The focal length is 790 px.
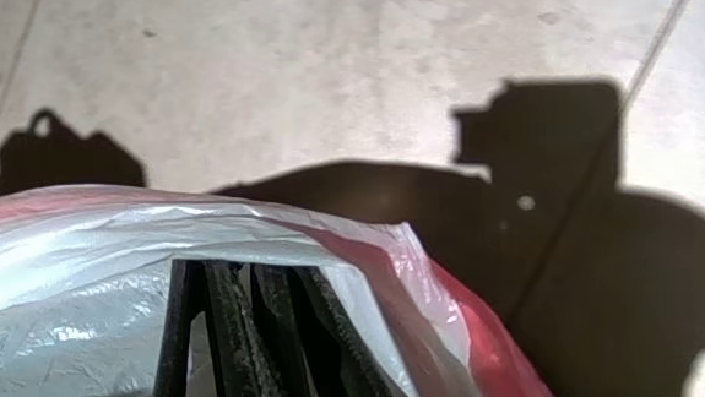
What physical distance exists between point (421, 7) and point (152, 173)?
159 millimetres

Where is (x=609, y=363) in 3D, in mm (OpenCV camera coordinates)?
(110, 73, 371)

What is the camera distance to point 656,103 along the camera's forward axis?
1.221 ft

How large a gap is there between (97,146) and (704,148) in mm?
291

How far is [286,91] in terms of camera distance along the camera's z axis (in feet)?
1.344

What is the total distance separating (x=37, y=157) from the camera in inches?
17.22

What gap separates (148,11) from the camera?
43.0 cm

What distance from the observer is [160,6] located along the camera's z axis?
429mm

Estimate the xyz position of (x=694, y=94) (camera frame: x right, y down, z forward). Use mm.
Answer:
(138, -41, 369)

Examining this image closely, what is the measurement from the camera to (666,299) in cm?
36.8

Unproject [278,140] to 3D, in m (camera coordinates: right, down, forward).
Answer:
(-0.038, -0.029, 0.409)

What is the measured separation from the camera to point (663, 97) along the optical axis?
1.220 ft

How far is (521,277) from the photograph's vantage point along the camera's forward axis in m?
0.381

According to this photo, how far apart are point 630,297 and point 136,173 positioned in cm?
24.8

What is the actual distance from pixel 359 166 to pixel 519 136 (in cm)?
7.3

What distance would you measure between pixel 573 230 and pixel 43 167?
0.916 feet

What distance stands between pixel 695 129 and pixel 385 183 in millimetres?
129

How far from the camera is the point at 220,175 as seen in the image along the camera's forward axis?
41.5 centimetres
